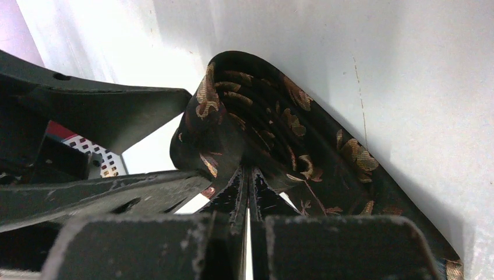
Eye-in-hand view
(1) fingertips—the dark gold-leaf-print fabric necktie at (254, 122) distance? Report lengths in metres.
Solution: 0.034 m
